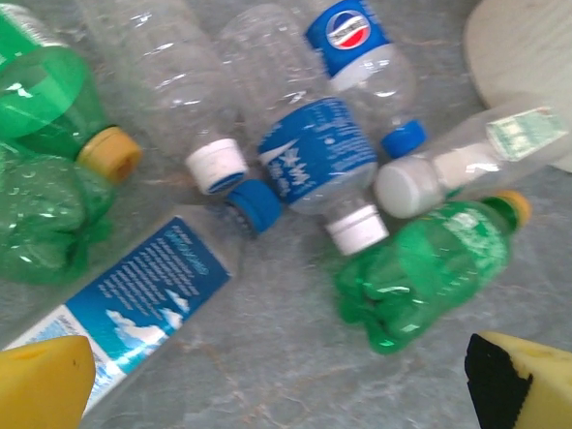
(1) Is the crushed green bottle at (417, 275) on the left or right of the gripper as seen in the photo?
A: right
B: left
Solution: A: right
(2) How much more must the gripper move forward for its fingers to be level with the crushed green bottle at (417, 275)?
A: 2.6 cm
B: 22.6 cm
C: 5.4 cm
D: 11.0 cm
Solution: D: 11.0 cm
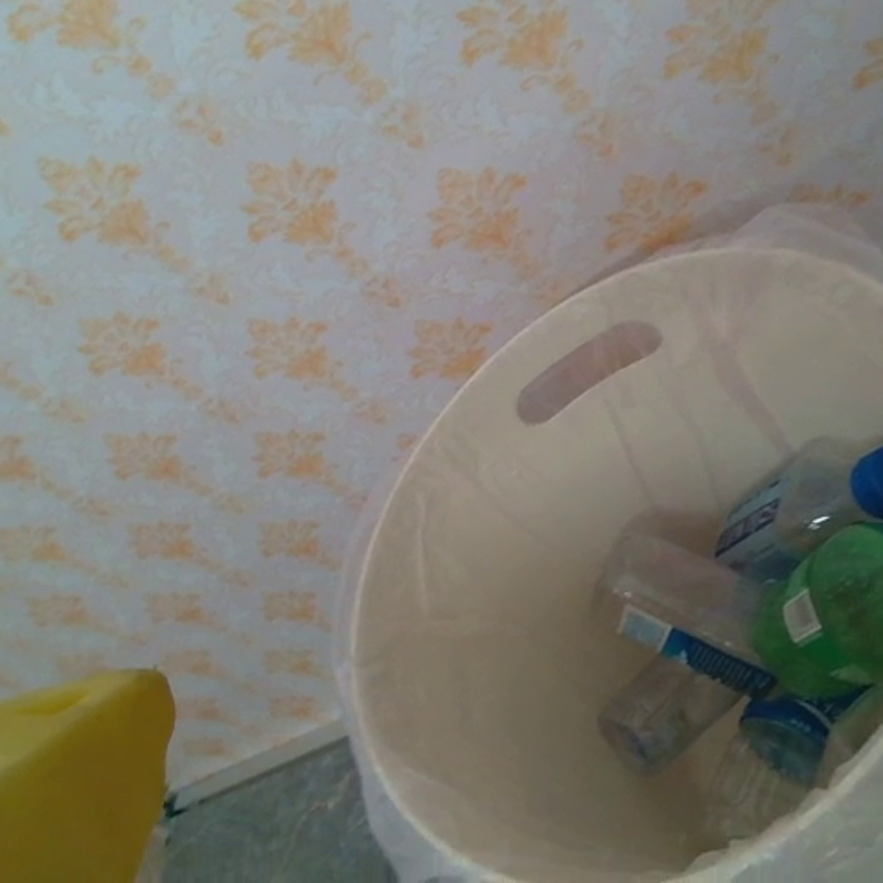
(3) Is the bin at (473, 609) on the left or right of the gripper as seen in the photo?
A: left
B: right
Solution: A: left
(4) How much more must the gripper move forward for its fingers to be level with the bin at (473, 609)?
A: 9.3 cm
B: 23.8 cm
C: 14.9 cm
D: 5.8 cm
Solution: B: 23.8 cm
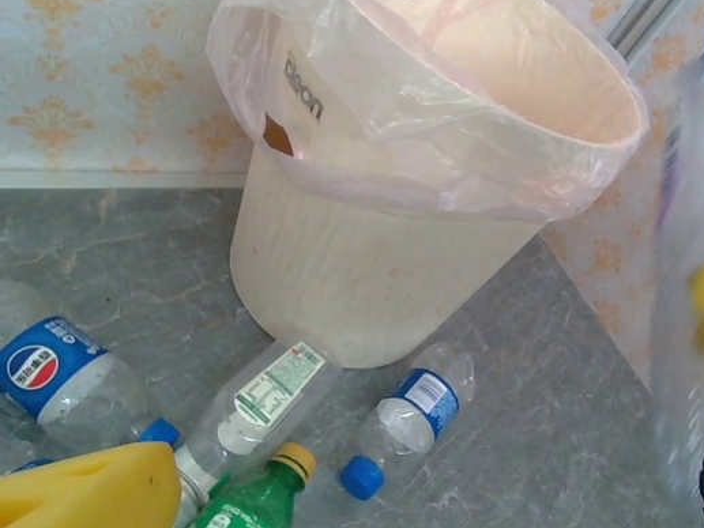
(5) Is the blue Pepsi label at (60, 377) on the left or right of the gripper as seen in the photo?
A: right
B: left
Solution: B: left
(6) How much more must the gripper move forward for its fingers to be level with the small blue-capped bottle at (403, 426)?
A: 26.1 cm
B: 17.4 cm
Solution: A: 26.1 cm
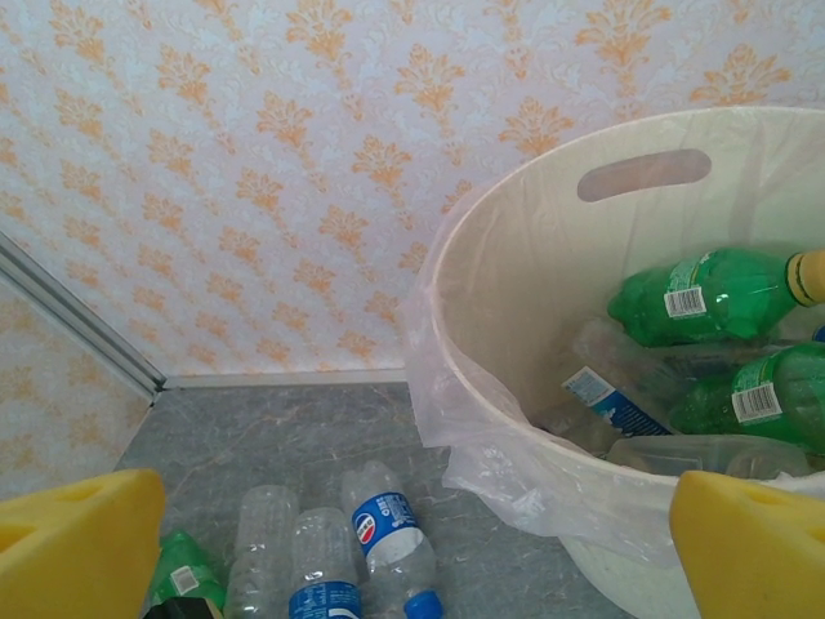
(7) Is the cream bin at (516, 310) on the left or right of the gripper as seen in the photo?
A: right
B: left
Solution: A: right
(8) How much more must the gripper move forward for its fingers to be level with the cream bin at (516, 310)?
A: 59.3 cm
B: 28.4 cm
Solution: B: 28.4 cm
